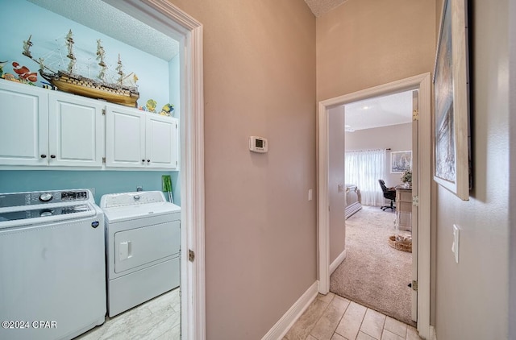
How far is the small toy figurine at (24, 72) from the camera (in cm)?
166.7
